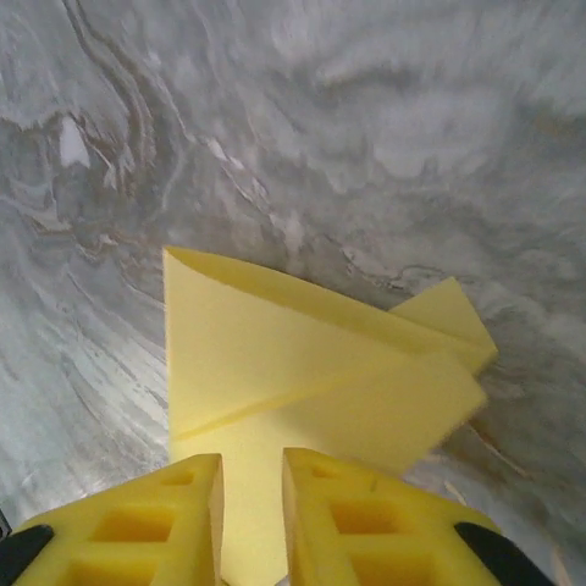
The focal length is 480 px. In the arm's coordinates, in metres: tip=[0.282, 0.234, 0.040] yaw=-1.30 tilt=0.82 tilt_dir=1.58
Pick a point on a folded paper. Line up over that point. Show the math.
Folded paper: pixel (308, 368)
Spot straight below the gripper: (342, 419)
Offset right in the image: about -0.009 m
Offset up in the image: about 0.011 m
Image right, in the arm's axes = (cos(yaw), sin(yaw)) = (cos(-1.30), sin(-1.30)) = (0.267, -0.964)
Image up, in the arm's axes = (-sin(yaw), cos(yaw)) = (0.964, 0.267)
Move = offset right * image right + offset up * image up = -0.009 * (0.267, -0.964) + 0.011 * (0.964, 0.267) = (0.008, 0.012) m
Target = tip + move = (0.282, 0.234) + (0.008, 0.012) = (0.290, 0.246) m
Length of the move = sqrt(0.008^2 + 0.012^2) = 0.014 m
Lined up to begin with (within 0.02 m)? 0.014 < 0.02, so yes
